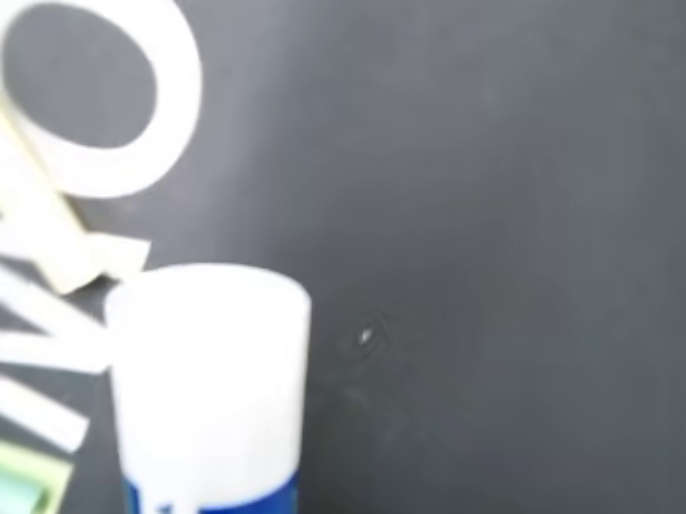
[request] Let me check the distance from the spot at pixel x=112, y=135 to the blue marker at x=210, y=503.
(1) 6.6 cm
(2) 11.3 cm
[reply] 1
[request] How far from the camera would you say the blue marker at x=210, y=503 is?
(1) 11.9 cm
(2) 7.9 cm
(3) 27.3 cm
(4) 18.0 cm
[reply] 2
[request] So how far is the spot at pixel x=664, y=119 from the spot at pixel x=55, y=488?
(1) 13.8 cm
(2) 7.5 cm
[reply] 1
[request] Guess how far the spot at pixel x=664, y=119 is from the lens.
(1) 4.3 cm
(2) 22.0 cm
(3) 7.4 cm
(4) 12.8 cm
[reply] 4
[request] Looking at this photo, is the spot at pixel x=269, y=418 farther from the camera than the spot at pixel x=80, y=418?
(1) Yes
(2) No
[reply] 2
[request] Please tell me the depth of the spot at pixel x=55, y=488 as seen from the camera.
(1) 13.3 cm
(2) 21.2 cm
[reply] 1
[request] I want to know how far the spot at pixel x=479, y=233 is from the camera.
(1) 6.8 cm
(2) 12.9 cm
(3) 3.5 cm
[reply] 2
